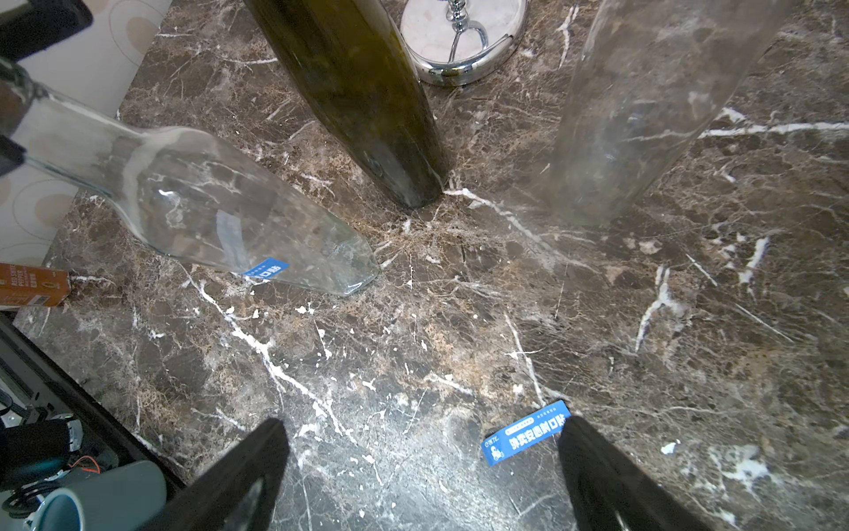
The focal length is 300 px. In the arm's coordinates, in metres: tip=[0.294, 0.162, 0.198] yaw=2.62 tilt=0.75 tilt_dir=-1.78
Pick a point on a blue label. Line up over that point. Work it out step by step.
Blue label: at (541, 425)
Going straight down, the gripper lands at: (480, 375)
Offset right in the image ≈ 0.049 m
Offset up in the image ≈ -0.035 m
Image right, in the arm's axes = (cos(yaw), sin(yaw)) = (cos(2.62), sin(2.62)) = (-0.867, 0.498)
Image up, in the arm's axes = (-sin(yaw), cos(yaw)) = (-0.498, -0.867)
Move = offset right × image right + offset up × image up = 0.049 × (-0.867, 0.498) + (-0.035) × (-0.498, -0.867) = (-0.025, 0.055) m
New position = tip + move = (0.294, 0.162) + (-0.025, 0.055) = (0.269, 0.217) m
Distance to move = √((-0.025)² + 0.055²) = 0.060 m
Lined up to begin with (within 0.02 m)? 0.060 ≥ 0.02, so no
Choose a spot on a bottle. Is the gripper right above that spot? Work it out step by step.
Bottle: at (337, 43)
Going straight down, the gripper lands at: (480, 375)
Offset right in the image ≈ -0.048 m
Offset up in the image ≈ 0.162 m
Image right, in the arm's axes = (cos(yaw), sin(yaw)) = (cos(2.62), sin(2.62)) = (-0.867, 0.498)
Image up, in the arm's axes = (-sin(yaw), cos(yaw)) = (-0.498, -0.867)
Move = offset right × image right + offset up × image up = -0.048 × (-0.867, 0.498) + 0.162 × (-0.498, -0.867) = (-0.039, -0.164) m
New position = tip + move = (0.294, 0.162) + (-0.039, -0.164) = (0.255, -0.002) m
Distance to move = √((-0.039)² + (-0.164)²) = 0.169 m
Lined up (within 0.02 m)? 0.169 ≥ 0.02, so no
